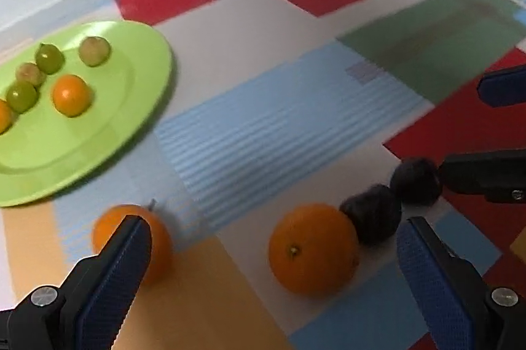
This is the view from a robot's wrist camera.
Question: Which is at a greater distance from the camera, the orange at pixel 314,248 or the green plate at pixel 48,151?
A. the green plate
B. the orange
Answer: A

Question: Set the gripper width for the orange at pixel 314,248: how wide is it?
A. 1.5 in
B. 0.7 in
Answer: A

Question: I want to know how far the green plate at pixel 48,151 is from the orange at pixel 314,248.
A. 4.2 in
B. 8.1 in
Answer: B

